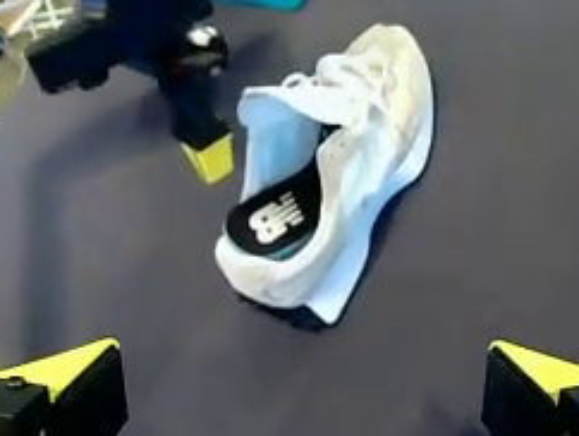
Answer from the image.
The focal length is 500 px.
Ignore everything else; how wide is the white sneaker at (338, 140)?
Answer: The white sneaker at (338, 140): about 148 millimeters.
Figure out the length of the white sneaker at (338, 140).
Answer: 222 millimeters.
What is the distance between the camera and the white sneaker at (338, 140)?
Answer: The camera is 374 millimeters from the white sneaker at (338, 140).
